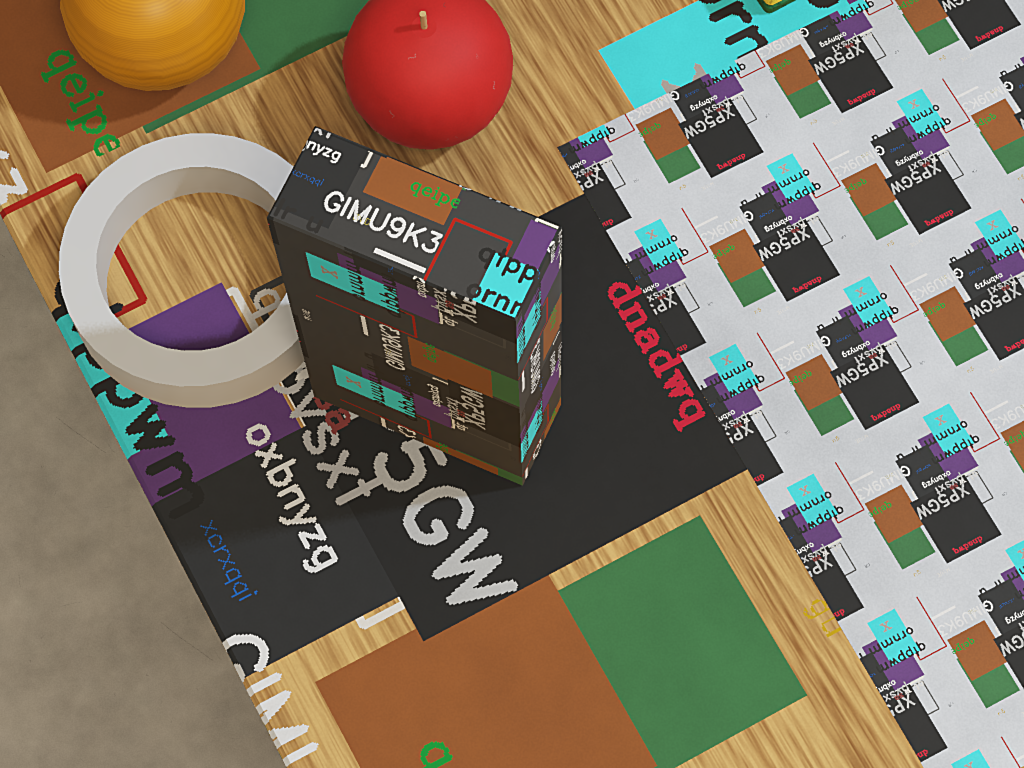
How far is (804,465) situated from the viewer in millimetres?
957

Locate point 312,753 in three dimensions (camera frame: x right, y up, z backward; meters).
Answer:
(-0.073, -0.134, -0.923)

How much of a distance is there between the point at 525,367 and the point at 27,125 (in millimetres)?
273

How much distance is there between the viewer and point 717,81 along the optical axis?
1013 millimetres

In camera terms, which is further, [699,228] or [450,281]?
[699,228]

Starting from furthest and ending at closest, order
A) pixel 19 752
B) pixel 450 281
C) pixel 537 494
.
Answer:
pixel 19 752 > pixel 537 494 > pixel 450 281

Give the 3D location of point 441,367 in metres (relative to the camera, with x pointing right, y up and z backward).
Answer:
(-0.024, 0.006, -0.870)

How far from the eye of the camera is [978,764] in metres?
0.92

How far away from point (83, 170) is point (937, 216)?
33.7 centimetres

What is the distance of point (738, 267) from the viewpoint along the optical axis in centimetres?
98.5

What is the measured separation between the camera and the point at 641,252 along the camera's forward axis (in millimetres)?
988

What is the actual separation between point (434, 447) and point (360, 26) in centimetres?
16.3

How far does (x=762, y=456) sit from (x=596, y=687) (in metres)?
0.11

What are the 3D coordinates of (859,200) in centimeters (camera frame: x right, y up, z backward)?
(13.6, 7.2, -99.4)

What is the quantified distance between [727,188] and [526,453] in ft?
0.47

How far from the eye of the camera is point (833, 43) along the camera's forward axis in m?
1.02

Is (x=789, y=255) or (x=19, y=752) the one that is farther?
(x=19, y=752)

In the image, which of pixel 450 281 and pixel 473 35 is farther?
pixel 473 35

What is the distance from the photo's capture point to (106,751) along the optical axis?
1884 millimetres

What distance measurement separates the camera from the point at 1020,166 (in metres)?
1.00

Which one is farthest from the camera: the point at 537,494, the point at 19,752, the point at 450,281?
the point at 19,752

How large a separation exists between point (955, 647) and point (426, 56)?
0.29 meters

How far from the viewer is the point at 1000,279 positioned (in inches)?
38.66
